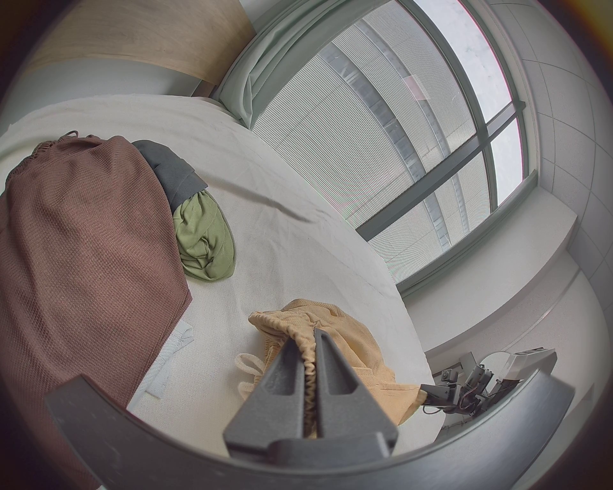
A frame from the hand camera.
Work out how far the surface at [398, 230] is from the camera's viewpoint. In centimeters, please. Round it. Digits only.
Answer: 147
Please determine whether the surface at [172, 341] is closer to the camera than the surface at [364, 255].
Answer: yes
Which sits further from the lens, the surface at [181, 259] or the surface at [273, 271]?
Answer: surface at [273, 271]
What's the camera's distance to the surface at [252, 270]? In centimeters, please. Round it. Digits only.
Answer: 28
